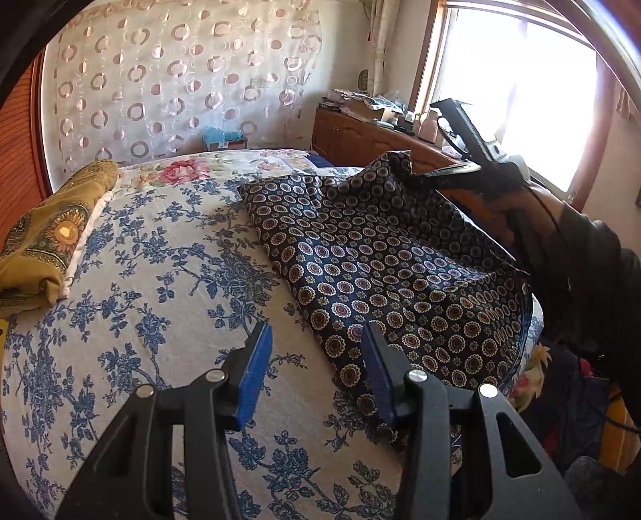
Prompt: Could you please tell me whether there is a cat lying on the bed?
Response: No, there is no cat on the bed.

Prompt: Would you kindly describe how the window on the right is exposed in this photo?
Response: The window is overexposed, with its glass appearing almost pure white.

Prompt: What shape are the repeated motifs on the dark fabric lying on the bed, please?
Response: Round, like small circles

Prompt: Say the depth of the spot at pixel x=393, y=223. In centimeters, please. Answer in a sentence.
Response: It's roughly 32.0 cm from the lens.

Prompt: For the dark navy garment at x=384, y=263 and the spot at pixel x=111, y=310, whose distance to the camera is larger? Tell me briefly.
Response: The dark navy garment at x=384, y=263, by depth.

